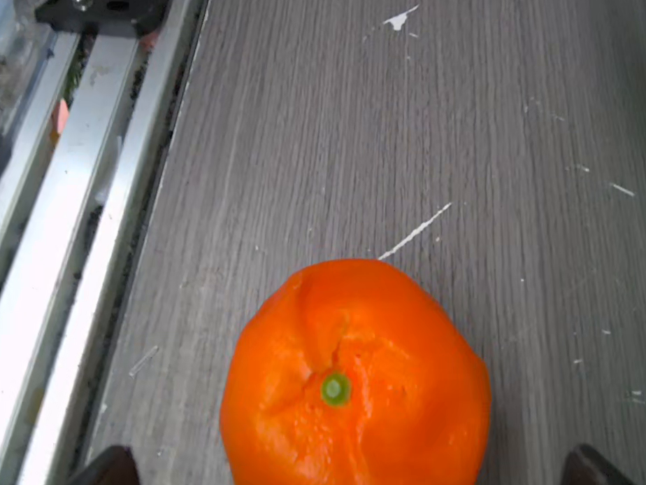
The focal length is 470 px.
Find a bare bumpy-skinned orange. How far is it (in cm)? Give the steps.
Location: (359, 391)
Endpoints: (227, 386), (486, 442)
Span in the image = √((486 - 227)² + (442 - 386)²) = 265 px
Actual span ≈ 6.2 cm
Depth = focal length · actual span / span in the image = 470 · 6.2 / 265 = 11.0 cm
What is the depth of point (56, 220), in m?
0.20
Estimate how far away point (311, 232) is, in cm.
19.6
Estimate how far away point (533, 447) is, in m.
0.16
